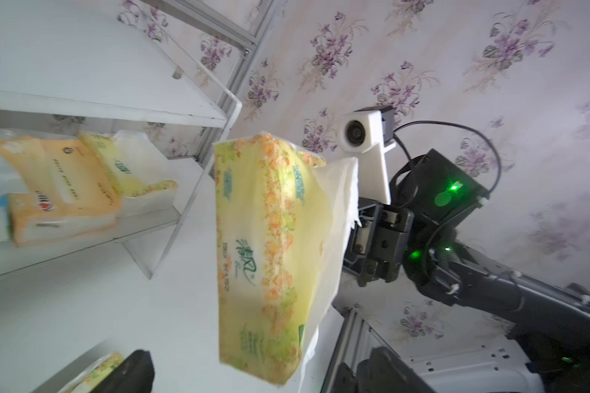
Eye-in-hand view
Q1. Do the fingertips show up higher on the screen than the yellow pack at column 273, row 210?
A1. no

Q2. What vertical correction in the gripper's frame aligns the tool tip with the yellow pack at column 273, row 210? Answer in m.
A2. up: 0.041

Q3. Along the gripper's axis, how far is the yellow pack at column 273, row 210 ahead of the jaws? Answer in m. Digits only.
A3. 0.039

